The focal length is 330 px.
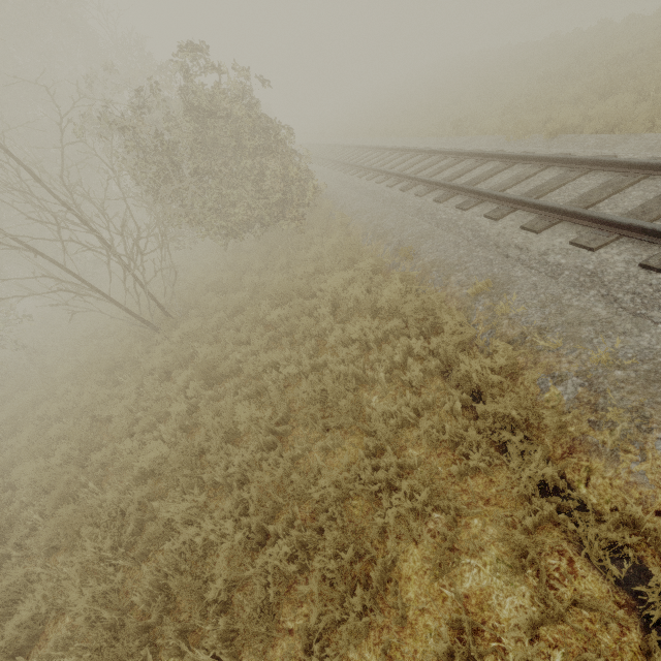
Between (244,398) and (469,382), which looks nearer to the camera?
(469,382)

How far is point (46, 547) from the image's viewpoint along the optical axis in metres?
4.93

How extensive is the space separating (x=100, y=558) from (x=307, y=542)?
305 cm

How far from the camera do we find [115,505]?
517 centimetres

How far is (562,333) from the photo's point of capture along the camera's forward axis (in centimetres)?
392

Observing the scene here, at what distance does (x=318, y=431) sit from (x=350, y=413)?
519 millimetres

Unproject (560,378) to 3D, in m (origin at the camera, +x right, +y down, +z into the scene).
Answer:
(2.53, 0.53, 3.64)

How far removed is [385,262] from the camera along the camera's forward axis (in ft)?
25.2

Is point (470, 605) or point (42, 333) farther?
point (42, 333)

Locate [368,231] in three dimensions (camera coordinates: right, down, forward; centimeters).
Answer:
(103, -269, 901)

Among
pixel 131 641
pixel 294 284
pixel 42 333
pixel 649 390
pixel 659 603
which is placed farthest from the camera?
pixel 42 333

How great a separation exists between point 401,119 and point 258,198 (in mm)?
15091

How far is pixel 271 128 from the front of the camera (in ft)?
36.3

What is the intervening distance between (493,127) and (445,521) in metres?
13.1

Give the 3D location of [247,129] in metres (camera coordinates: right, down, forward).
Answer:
(-2.41, -5.82, 9.57)

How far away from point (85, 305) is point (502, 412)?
787 inches

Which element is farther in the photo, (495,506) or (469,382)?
(469,382)

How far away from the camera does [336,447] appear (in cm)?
460

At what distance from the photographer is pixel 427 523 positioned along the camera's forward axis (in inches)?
136

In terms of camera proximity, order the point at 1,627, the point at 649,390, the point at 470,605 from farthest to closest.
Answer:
the point at 1,627
the point at 649,390
the point at 470,605

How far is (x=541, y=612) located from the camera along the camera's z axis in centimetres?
264

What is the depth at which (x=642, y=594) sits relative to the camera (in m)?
2.52

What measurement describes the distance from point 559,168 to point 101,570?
400 inches
